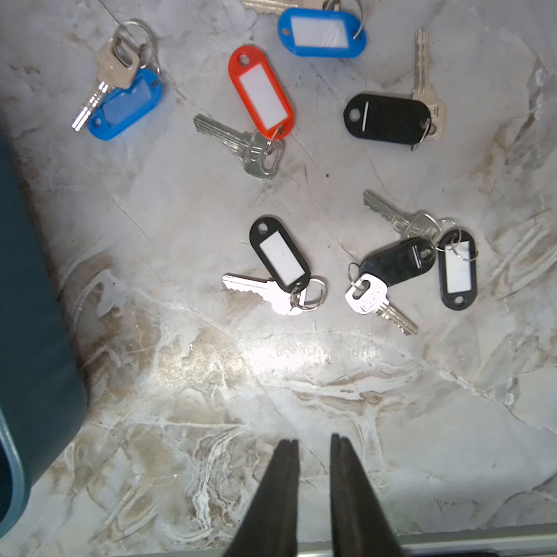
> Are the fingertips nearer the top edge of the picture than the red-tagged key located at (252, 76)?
No.
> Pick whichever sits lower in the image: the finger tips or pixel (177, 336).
The finger tips are lower in the image.
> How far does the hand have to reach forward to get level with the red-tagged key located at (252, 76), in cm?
About 13.6 cm.
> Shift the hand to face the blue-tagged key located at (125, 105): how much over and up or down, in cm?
Go 10.6 cm to the left and 9.0 cm up.
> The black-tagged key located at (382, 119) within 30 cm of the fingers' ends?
yes
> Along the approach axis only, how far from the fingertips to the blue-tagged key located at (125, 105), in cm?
13.0 cm ahead.
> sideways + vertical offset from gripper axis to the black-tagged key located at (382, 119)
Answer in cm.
To line the gripper up with the black-tagged key located at (382, 119) in its own frame, it should move 3.6 cm to the right and 8.4 cm up.
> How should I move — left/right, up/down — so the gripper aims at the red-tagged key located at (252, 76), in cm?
Just 3.6 cm to the left and 10.3 cm up.
